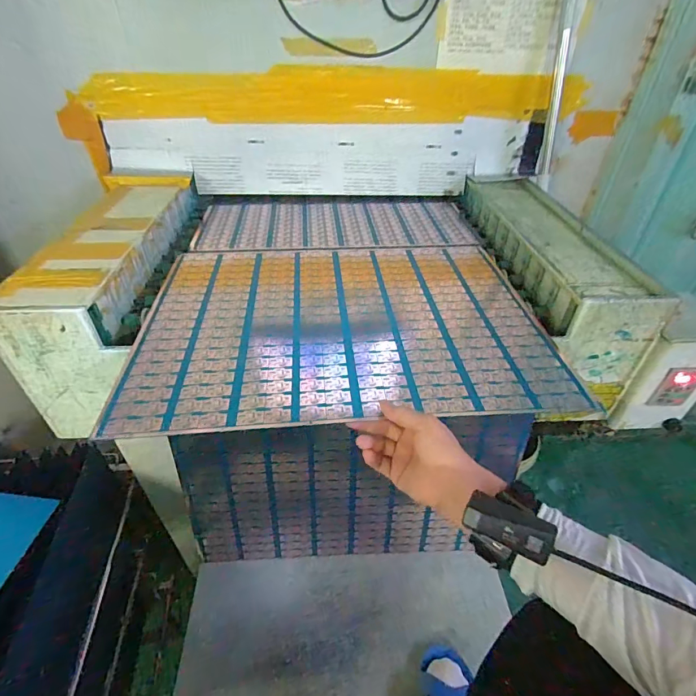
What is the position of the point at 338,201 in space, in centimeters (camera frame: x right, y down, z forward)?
(-2.4, -38.2, 104.9)

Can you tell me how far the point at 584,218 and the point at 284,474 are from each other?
119.9 cm

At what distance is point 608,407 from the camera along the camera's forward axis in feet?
2.414

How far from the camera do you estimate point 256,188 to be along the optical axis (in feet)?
3.402

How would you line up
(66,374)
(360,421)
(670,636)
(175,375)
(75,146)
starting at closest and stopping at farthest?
(670,636) → (360,421) → (175,375) → (66,374) → (75,146)

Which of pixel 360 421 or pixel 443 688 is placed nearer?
pixel 360 421

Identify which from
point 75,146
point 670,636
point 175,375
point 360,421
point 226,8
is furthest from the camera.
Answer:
point 75,146

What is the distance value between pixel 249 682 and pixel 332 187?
105.1cm

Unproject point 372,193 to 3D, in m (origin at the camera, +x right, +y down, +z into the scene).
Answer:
(0.064, -0.410, 1.069)

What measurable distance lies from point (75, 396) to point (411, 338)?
1.741 ft

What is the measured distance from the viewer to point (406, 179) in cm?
105.8

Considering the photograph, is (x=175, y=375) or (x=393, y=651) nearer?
(x=175, y=375)

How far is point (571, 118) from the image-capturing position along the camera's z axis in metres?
1.033

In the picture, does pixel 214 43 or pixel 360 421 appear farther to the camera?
pixel 214 43

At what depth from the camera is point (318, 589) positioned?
0.804m

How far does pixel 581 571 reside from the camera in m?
0.320

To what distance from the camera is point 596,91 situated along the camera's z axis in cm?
107.7

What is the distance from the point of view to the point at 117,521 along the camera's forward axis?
78.9cm

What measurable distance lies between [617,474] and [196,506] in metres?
0.848

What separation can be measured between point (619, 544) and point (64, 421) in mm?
766

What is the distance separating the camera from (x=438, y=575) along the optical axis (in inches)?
32.32

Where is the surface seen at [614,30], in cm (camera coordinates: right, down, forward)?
(64.7, -77.0, 97.7)

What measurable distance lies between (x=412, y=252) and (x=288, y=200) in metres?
0.398
